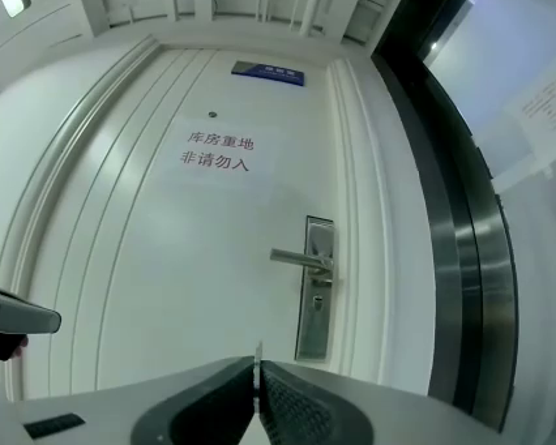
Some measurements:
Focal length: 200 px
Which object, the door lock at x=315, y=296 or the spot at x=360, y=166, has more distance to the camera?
the spot at x=360, y=166

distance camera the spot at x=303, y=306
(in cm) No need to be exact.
roughly 39cm

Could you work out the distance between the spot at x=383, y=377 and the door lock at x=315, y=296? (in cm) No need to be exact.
roughly 23cm

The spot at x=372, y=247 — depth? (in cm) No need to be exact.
roughly 44cm

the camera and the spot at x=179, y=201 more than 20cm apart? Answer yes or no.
yes

